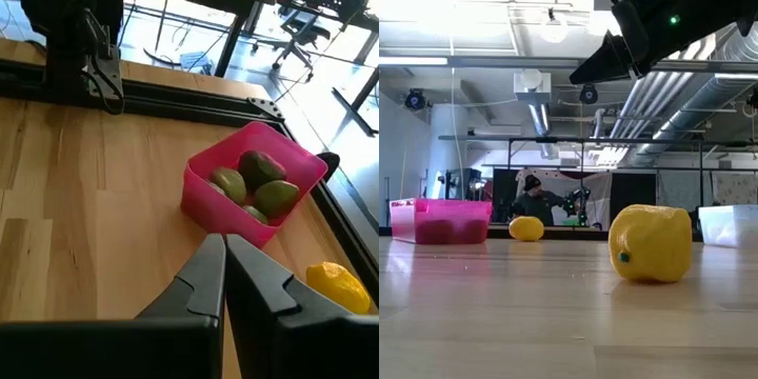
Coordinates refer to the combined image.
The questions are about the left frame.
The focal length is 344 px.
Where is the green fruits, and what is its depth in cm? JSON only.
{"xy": [278, 198], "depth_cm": 41.7}
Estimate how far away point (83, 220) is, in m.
0.368
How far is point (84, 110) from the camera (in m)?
0.512
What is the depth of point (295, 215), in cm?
47.9
